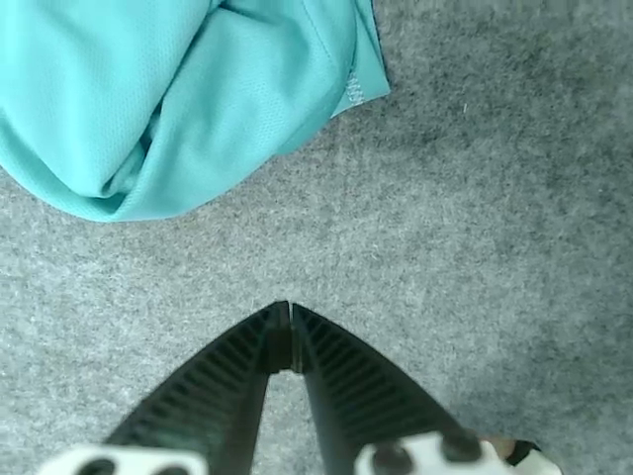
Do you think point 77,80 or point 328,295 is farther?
point 328,295

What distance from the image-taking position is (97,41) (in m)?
0.151

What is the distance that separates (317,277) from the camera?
0.737ft

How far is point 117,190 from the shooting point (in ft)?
0.555

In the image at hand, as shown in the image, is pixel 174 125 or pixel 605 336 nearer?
pixel 174 125

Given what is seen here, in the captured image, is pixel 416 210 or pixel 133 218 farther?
pixel 416 210

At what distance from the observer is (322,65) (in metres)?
0.174

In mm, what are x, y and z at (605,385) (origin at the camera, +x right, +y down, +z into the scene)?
(150, 75, 230)

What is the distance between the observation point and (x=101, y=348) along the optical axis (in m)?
0.245

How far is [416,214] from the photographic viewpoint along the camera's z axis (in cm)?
21.3

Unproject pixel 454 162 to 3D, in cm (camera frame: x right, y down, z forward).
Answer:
(6.4, -3.5, 20.5)

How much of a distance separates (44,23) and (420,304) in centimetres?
19.4

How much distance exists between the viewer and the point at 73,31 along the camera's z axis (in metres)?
0.151

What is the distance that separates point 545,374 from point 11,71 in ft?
0.883

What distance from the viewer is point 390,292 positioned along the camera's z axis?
22.4 cm

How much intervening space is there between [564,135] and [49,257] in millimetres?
256

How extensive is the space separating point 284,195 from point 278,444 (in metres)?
0.143
